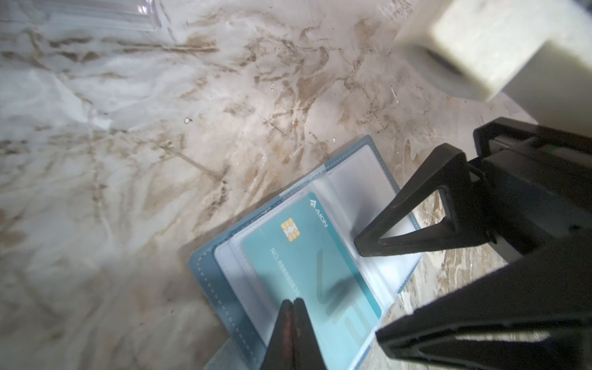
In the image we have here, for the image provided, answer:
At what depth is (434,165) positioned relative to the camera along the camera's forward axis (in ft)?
0.39

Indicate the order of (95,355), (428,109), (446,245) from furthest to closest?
(428,109) > (446,245) > (95,355)

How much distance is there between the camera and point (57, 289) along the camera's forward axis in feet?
0.26

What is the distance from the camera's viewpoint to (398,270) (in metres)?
0.15

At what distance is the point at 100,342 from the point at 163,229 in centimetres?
4.4

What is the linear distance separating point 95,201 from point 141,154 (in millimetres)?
26

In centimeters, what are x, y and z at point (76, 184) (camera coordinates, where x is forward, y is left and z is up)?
(8.8, 9.1, 0.3)

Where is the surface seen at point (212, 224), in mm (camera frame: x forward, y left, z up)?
(108, 42, -16)

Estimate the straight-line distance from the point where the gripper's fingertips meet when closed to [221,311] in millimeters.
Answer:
33

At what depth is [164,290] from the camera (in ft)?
0.30

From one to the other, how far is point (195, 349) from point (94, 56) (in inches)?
5.47

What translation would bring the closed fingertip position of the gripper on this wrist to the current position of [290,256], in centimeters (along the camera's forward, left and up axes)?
(2.0, 0.1, 1.7)

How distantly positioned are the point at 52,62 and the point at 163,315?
0.12 metres

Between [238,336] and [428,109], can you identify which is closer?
[238,336]

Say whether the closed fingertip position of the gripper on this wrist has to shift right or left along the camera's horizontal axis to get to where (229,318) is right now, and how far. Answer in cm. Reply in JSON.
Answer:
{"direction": "left", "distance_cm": 2.9}

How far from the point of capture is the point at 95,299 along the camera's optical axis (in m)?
0.08

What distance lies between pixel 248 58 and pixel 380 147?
0.13 m

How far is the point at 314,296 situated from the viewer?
0.380ft

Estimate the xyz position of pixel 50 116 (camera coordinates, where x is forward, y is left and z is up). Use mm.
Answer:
(89, 104, 31)

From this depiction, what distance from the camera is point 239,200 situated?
117 mm

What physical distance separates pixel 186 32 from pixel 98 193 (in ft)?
0.33

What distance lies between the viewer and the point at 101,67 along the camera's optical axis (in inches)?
4.03

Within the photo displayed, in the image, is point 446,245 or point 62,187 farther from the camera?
point 446,245

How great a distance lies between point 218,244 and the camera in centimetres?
10.2

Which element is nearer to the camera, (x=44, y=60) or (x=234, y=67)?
(x=44, y=60)

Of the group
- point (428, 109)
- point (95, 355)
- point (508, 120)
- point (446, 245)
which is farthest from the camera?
point (428, 109)

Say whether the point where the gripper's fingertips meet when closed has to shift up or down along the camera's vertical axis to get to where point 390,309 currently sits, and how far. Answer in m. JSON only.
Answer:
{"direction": "down", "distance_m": 0.026}
